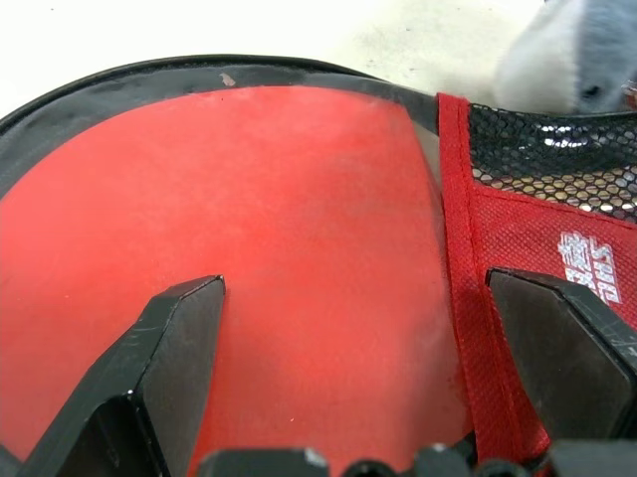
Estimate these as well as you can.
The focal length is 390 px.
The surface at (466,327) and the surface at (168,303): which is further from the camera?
the surface at (466,327)
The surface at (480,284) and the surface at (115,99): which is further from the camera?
the surface at (115,99)
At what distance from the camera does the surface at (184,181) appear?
123 millimetres
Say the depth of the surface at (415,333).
105 millimetres
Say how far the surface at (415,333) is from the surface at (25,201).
118 millimetres
